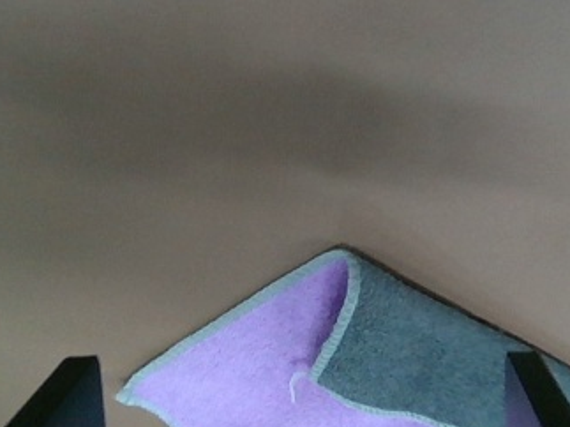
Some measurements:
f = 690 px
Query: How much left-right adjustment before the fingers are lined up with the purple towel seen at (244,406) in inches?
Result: left 1.6
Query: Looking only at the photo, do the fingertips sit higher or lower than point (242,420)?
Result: higher
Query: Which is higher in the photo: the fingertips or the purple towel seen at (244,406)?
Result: the fingertips
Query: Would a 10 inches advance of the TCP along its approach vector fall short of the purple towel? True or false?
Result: false
